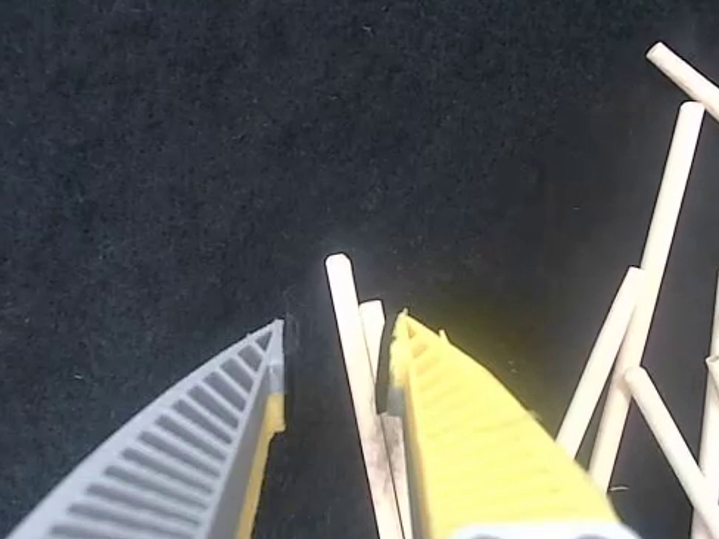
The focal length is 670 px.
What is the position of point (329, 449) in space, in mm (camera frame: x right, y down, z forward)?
(-7, 43, 163)

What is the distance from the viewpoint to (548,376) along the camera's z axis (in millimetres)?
170

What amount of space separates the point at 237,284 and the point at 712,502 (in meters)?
0.135

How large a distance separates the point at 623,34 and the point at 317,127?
0.081 metres

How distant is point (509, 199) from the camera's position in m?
0.166

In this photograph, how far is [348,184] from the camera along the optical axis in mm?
160

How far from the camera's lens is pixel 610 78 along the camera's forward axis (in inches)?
6.60

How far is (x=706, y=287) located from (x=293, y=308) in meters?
0.107

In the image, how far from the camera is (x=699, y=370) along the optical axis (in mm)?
175

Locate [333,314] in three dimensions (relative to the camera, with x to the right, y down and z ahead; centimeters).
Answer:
(-0.6, 1.1, 16.1)

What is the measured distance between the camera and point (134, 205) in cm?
15.4

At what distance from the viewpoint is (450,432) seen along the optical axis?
0.336ft

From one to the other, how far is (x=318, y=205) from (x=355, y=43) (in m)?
0.040

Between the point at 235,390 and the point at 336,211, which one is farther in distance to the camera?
the point at 336,211

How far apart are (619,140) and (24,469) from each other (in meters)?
0.162

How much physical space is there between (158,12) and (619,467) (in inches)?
6.27

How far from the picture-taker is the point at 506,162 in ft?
0.542

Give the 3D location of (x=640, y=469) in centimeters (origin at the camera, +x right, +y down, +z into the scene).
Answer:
(7.2, 5.1, 17.5)

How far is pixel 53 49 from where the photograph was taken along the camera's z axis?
5.94 inches

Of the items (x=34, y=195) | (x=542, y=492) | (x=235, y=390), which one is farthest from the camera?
(x=34, y=195)

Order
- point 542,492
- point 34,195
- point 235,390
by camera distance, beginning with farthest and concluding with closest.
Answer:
point 34,195
point 235,390
point 542,492
